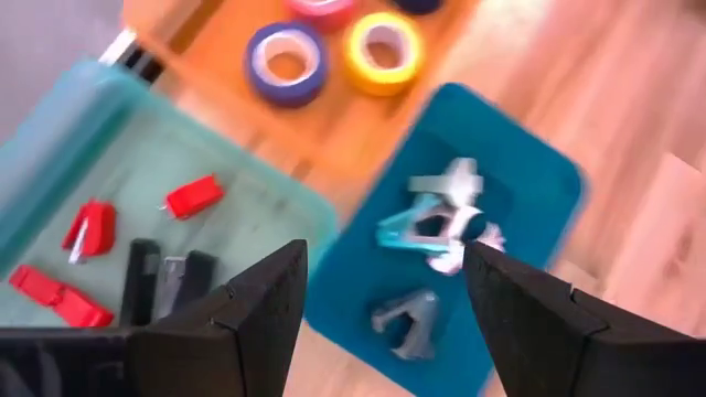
Q1. Does the robot need to move its hand up or down, as its camera sees things, to point at the black stapler at (166,280)? Answer in a sentence.
A1. In my own camera frame, to point at the black stapler at (166,280) I have to go down.

Q2. What is the depth value of the black stapler at (166,280)? Answer in a sentence.
A2. Measured from the camera, the black stapler at (166,280) is 9.4 in away.

Q3. Relative to the hand, does the black stapler at (166,280) fall on the left or right? Answer in a sentence.
A3. Relative to my fingers, the black stapler at (166,280) is on my left.

